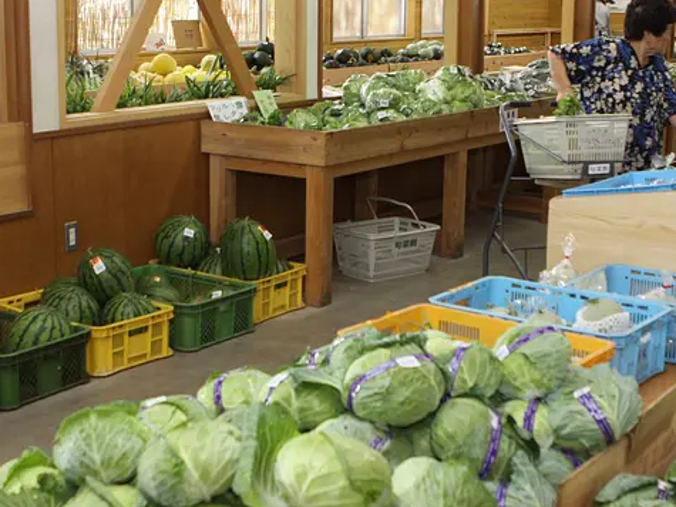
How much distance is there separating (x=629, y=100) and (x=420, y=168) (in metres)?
2.90

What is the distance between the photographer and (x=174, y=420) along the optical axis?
2.34m

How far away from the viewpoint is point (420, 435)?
2437 millimetres

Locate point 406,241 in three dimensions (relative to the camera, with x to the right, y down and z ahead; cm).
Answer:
(41, -7, 733)

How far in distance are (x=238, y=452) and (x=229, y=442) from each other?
23mm

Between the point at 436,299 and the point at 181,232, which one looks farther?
the point at 181,232

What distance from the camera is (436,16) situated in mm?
16777

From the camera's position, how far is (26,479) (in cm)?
224

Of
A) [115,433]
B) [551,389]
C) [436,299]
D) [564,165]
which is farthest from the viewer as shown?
[564,165]

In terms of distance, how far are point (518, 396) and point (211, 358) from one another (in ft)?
10.3

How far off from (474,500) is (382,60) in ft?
29.9

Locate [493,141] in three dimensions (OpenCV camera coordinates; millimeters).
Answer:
(1021, -735, 7977)

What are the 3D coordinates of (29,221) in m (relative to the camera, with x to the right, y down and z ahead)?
(-1.46, -0.15, 5.75)

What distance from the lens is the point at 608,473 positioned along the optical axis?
2645 millimetres

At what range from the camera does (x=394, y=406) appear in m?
2.39

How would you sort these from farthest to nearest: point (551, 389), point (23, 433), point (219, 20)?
point (219, 20)
point (23, 433)
point (551, 389)

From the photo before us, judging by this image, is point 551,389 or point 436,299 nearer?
point 551,389

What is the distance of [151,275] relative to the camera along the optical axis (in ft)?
19.6

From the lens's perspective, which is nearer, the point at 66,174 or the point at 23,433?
the point at 23,433

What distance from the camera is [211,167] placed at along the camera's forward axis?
6.72 metres

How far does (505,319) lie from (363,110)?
373cm

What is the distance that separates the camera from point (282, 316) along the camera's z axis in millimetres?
6361

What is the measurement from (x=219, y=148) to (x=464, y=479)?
15.2 feet
